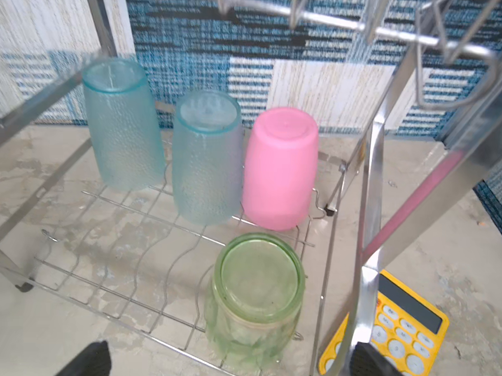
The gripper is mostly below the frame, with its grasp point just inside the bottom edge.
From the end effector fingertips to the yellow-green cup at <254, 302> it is 8.3cm.
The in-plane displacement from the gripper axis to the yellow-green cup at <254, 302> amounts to 1.7cm right and 4.3cm down.
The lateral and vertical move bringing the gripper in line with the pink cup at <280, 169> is 4.8cm right and 0.0cm up.
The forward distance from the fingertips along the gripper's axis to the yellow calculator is 14.9cm.
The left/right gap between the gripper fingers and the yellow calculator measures 18.9cm right.
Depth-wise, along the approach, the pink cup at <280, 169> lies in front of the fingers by 17.6cm.
